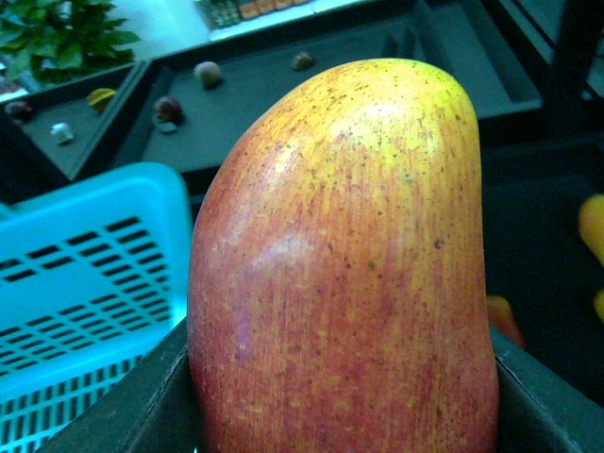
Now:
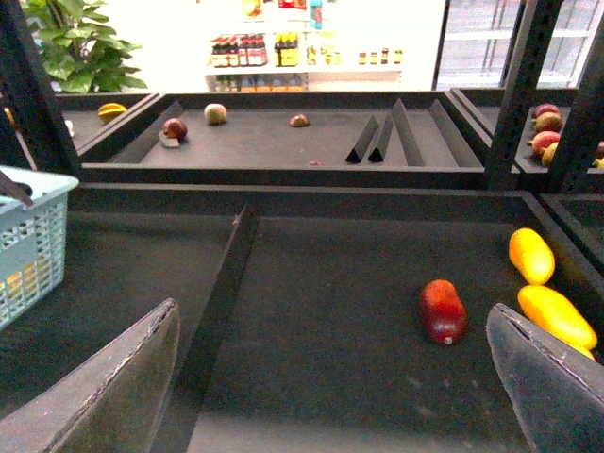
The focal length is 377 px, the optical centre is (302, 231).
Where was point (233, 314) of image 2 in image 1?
hidden
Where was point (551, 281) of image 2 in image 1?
out of view
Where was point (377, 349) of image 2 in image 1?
hidden
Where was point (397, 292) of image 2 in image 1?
hidden
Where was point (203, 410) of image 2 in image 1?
out of view
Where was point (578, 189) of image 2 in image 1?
out of view
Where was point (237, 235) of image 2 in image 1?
hidden
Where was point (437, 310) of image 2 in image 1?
hidden
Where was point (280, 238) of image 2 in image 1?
hidden
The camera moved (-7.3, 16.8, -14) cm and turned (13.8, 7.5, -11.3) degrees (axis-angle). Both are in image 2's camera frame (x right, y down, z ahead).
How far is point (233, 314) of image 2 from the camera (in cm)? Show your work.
In image 1: hidden, so can't triangulate
Depth ≈ 65.7 cm
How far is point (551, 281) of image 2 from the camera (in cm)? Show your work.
In image 1: out of view, so can't triangulate
Depth ≈ 66.7 cm
